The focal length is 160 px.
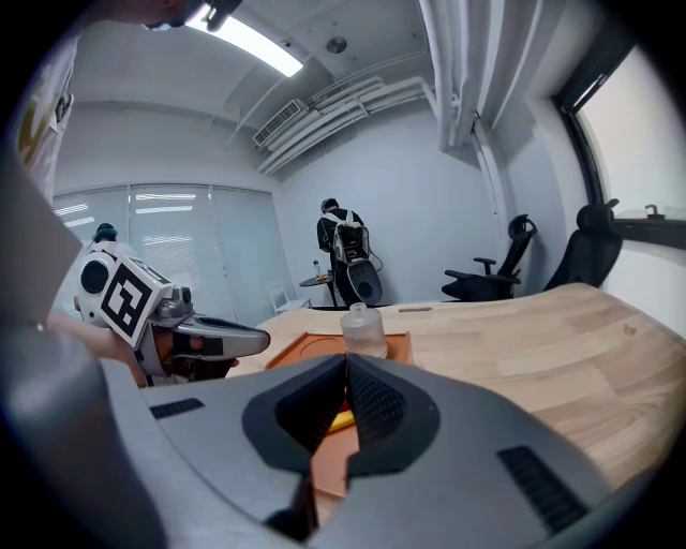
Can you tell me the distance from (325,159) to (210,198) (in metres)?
1.753

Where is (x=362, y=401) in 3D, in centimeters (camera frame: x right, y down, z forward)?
(1.1, 7.8, 8.4)

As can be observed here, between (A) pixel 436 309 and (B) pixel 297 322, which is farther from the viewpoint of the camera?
(B) pixel 297 322

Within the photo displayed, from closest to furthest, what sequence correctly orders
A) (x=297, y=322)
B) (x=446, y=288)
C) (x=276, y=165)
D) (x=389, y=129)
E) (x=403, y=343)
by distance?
(x=403, y=343) < (x=297, y=322) < (x=446, y=288) < (x=389, y=129) < (x=276, y=165)

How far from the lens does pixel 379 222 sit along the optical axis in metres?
2.028

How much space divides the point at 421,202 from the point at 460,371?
1965 mm

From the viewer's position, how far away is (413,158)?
65.38 inches

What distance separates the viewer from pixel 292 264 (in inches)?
108.56

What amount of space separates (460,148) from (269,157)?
2.619 meters

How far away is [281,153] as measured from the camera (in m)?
2.045

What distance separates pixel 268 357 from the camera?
1.409ft

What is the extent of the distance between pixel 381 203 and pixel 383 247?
1.881 feet

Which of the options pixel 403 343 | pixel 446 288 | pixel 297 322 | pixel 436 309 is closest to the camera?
pixel 403 343

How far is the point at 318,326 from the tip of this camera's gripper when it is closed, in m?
0.524

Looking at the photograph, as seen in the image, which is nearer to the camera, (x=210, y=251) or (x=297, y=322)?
(x=297, y=322)

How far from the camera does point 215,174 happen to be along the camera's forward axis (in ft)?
5.630

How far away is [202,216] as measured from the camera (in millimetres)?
1613

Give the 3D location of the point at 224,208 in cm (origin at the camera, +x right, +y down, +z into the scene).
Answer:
(-168.4, -91.9, 187.0)

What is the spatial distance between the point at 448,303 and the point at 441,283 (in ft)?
5.098

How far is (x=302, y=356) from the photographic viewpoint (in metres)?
0.295

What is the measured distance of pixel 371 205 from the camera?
203.1 centimetres

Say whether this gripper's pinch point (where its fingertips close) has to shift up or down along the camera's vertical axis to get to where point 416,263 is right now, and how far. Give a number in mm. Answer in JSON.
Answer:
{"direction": "up", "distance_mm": 192}

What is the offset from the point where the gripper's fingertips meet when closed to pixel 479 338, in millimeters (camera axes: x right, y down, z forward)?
(315, 94, 189)

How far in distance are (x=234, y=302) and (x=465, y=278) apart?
258.0cm

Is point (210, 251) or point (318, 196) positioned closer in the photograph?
point (210, 251)

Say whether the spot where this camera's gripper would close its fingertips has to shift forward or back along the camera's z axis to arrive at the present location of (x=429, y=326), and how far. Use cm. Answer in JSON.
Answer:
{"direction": "forward", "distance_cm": 30.7}

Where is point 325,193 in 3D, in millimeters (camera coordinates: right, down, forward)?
(-299, -1213, 2278)
